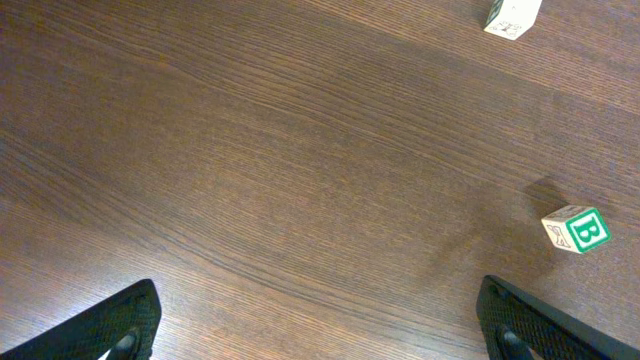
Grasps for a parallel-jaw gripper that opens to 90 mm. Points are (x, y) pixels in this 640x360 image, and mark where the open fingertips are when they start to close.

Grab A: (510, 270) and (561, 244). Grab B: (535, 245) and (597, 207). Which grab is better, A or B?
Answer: B

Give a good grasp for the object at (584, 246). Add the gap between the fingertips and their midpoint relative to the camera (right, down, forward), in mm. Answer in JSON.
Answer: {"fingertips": [[530, 248], [602, 203]], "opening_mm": 77, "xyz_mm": [223, 41, 293]}

